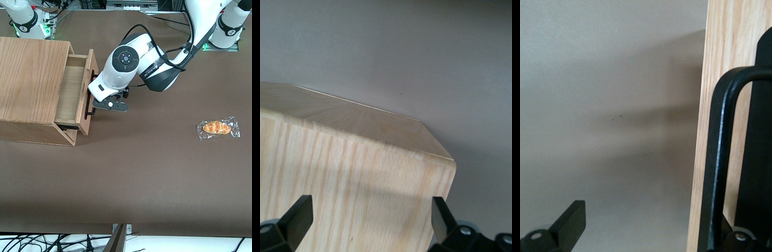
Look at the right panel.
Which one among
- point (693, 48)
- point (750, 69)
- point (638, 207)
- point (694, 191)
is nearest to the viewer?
point (750, 69)

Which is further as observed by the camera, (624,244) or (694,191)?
(624,244)

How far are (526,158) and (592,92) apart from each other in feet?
0.487

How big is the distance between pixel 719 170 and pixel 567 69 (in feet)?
0.924

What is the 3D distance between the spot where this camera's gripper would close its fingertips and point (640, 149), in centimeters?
20.1

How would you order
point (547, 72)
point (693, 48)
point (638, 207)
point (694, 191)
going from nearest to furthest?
1. point (694, 191)
2. point (547, 72)
3. point (693, 48)
4. point (638, 207)

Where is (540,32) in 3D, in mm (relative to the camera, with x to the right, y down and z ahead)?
(-145, -129, 290)

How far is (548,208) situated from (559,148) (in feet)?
0.371

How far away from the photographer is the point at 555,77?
30.8 centimetres

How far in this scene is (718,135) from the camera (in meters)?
0.093

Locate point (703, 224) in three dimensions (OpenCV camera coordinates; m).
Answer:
(0.031, 0.054, 0.108)

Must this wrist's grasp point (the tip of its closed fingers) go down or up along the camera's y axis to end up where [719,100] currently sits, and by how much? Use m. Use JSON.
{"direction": "up", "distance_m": 0.067}

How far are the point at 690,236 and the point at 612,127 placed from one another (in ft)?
0.677

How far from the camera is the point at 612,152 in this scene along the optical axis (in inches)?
13.96

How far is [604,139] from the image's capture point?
34.6 centimetres

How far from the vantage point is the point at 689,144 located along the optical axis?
38.1cm

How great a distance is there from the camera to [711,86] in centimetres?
16.9

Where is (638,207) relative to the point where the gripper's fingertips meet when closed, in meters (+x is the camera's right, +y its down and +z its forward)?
(-0.011, 0.103, 0.230)

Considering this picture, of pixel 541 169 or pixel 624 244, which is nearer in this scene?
pixel 541 169

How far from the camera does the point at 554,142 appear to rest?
0.332 meters

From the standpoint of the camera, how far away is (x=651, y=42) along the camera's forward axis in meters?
0.321

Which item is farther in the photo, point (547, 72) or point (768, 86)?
point (547, 72)

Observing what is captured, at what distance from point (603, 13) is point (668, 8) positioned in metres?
0.099

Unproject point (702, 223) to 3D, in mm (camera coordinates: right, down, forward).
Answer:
(31, 54, 109)

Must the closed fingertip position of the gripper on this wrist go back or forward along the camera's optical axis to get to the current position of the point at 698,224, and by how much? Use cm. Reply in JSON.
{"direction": "forward", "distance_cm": 1.9}

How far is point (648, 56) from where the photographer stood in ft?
1.068

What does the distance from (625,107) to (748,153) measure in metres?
0.239
